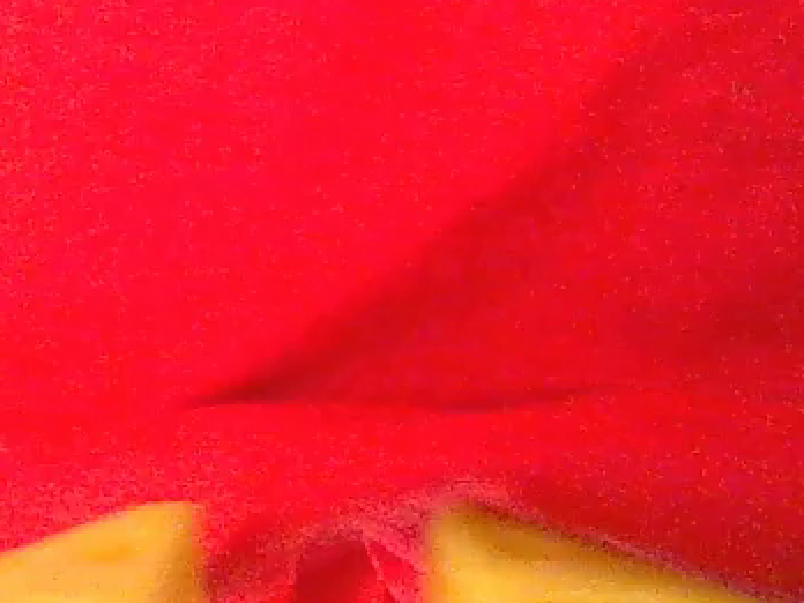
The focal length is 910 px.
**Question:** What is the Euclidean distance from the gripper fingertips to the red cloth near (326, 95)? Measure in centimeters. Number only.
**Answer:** 8.8

